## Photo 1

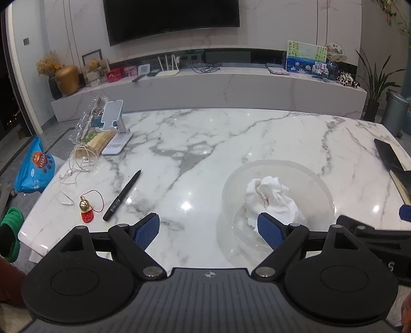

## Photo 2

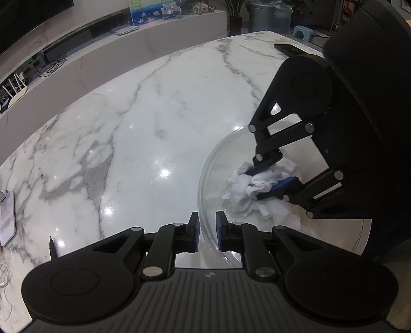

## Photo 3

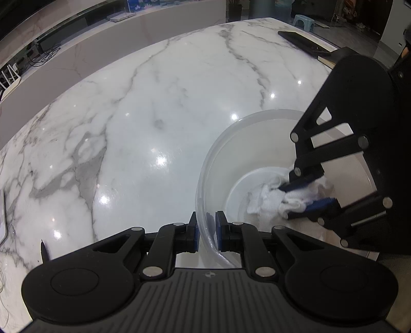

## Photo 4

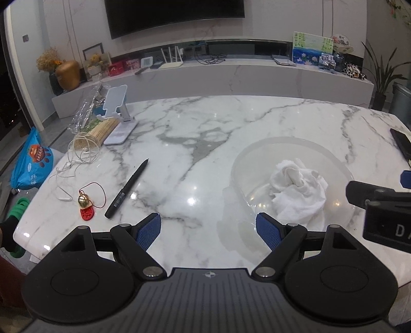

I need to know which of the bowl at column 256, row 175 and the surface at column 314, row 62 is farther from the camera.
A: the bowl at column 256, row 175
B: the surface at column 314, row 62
B
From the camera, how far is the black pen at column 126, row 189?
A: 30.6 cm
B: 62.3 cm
A
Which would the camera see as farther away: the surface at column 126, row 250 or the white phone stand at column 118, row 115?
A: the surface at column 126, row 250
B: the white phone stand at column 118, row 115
B
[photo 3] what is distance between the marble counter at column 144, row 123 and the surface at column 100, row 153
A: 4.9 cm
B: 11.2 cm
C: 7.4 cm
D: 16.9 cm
C
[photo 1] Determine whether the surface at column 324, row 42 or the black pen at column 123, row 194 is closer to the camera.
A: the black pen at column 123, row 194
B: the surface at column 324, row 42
A
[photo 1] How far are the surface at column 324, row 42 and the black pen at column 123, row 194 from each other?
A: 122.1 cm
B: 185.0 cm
B
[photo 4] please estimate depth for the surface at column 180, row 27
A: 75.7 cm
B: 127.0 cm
B
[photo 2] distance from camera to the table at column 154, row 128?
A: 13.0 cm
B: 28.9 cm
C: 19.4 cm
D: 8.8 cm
B
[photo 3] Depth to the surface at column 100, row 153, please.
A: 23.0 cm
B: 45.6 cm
A
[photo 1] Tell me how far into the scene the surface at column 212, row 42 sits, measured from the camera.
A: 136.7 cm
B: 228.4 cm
A
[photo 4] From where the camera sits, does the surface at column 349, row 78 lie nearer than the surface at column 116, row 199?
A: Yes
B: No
B
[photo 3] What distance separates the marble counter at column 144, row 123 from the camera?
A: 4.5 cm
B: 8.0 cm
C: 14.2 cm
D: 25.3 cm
D
